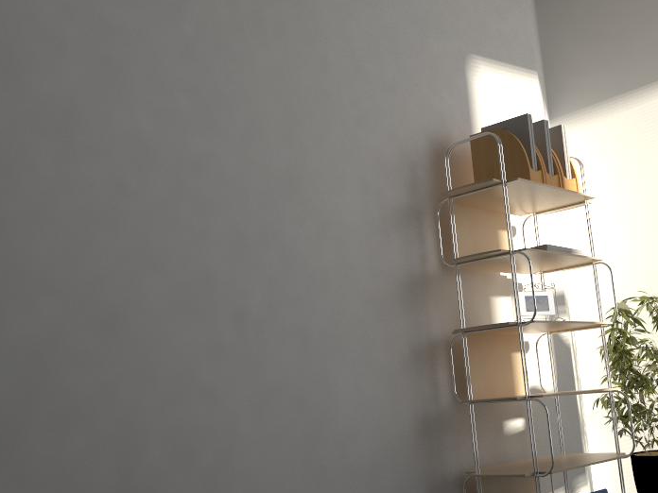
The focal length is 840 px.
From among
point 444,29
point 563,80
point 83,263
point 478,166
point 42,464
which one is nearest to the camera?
point 42,464

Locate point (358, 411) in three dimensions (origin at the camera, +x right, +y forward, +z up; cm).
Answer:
(10, 272, -54)

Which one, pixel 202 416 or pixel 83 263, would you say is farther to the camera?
pixel 202 416

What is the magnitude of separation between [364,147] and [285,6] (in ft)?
1.81

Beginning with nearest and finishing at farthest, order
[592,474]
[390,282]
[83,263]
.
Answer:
[83,263] → [390,282] → [592,474]

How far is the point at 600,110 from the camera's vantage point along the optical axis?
464 cm

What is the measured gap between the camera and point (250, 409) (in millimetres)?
2416

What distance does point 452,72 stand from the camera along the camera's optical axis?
3.46m

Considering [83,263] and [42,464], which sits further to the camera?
[83,263]

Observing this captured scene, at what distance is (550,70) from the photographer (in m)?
4.77

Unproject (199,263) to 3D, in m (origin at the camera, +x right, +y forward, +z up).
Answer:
(-0.37, 2.39, -0.05)

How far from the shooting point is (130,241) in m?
2.24

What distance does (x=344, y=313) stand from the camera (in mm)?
2759

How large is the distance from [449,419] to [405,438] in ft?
0.86

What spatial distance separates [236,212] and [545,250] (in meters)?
1.12

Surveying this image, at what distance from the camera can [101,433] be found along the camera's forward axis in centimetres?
208

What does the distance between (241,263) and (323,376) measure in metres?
0.46

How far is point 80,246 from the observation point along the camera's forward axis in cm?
214

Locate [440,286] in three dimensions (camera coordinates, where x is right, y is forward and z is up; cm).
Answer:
(42, 314, -15)

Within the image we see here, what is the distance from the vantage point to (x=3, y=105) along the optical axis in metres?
2.07

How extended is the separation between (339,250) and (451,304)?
61 cm

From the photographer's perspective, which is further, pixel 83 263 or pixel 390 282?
pixel 390 282

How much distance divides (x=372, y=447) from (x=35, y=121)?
1440 mm
